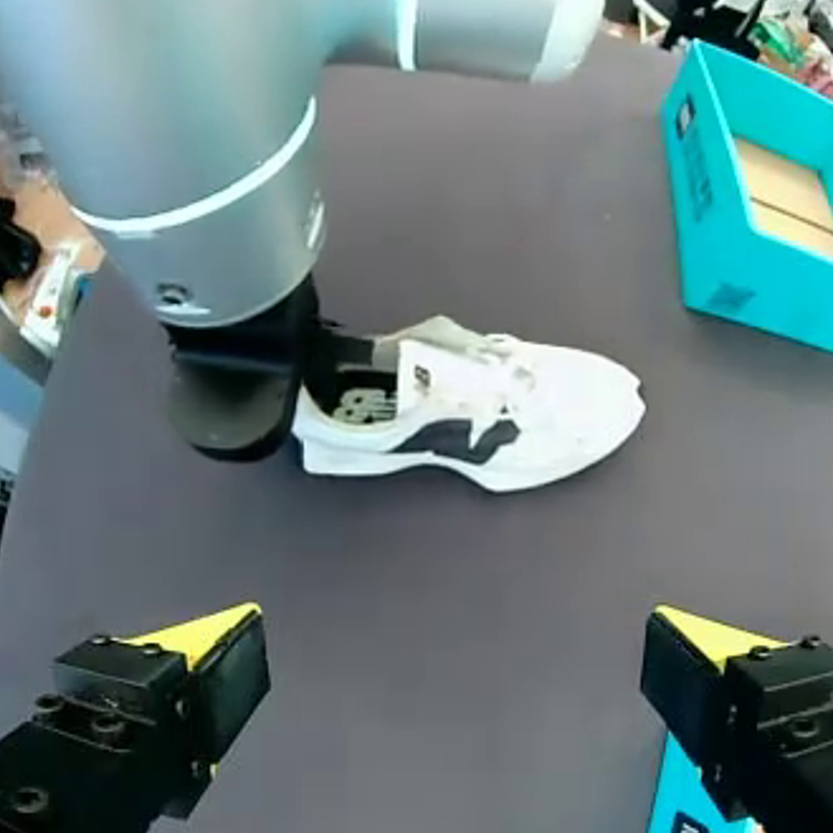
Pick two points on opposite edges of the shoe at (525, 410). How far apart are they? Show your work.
Physical size: about 23.7 cm
Edges: (340, 392), (638, 422)
Apparent size = sqrt((638 - 340)^2 + (422 - 392)^2) = 300 px
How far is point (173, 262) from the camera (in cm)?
16.4
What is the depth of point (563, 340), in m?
0.498
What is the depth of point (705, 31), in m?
1.312
